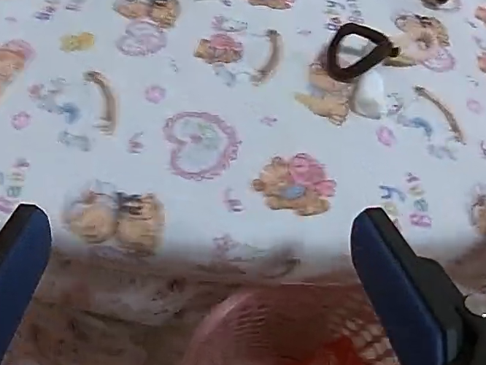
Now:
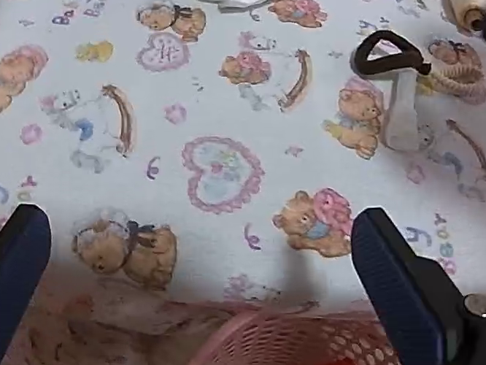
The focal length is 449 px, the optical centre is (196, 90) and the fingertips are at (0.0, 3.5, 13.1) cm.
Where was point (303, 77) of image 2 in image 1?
[274, 54]
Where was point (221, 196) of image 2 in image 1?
[201, 165]
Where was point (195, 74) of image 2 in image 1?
[172, 56]
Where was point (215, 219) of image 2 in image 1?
[197, 185]
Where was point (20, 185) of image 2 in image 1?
[14, 166]
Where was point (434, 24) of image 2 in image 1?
[400, 0]
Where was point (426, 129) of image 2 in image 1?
[395, 96]
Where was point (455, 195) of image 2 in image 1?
[426, 155]
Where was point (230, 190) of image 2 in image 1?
[209, 159]
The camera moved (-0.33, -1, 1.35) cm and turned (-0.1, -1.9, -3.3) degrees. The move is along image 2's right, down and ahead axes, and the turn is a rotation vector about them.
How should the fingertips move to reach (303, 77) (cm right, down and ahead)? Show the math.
Match in image 1: (274, 54)
Lens distortion: small
Corrected for the turn = (274, 54) rotated by (0.1, 1.9, 3.3) degrees = (291, 58)
Shift in y = 58 - 77 = -19 px
Pixels from centre = 58 - 90 = -32 px
Depth = (focal length · move down - pixels from centre · move ahead) / shift = (449 · (-1) - (-32) · 1.35) / (-19) = (-449 - (-43.2)) / (-19) = -405.8 / (-19) = 21.4 cm
Right of the camera = (x - centre x) · depth / focal length = (303 - 196) · 21.4 / 449 = 5.1 cm
Down from the camera = (y - centre y) · depth / focal length = (77 - 90) · 21.4 / 449 = -0.6 cm
Offset = (right, down, depth) - fingertips = (5.1, -0.6, 21.4) - (0.0, 3.5, 13.1) = (5.1, -4.1, 8.3) cm
Would the fingertips close on that exact spot? no
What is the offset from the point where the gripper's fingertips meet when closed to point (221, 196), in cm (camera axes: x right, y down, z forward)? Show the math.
Match in image 1: (201, 165)
Lens distortion: small
Corrected for the turn = (201, 165) rotated by (0.1, 1.9, 3.3) degrees = (212, 165)
Shift in y = 165 - 196 = -31 px
Pixels from centre = 165 - 90 = 75 px
Depth = (focal length · move down - pixels from centre · move ahead) / shift = (449 · (-1) - 75 · 1.35) / (-31) = (-449 - 101.25) / (-31) = -550.25 / (-31) = 17.8 cm
Right of the camera = (x - centre x) · depth / focal length = (221 - 196) · 17.8 / 449 = 1.0 cm
Down from the camera = (y - centre y) · depth / focal length = (196 - 90) · 17.8 / 449 = 4.2 cm
Offset = (right, down, depth) - fingertips = (1.0, 4.2, 17.8) - (0.0, 3.5, 13.1) = (1.0, 0.7, 4.7) cm
Would the fingertips close on that exact spot? no
